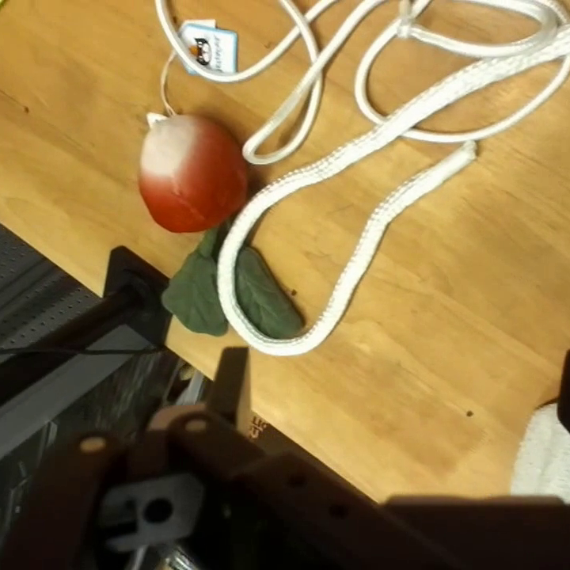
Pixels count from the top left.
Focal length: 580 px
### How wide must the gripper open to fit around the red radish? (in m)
It measures about 0.074 m.

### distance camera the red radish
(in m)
About 0.377 m.

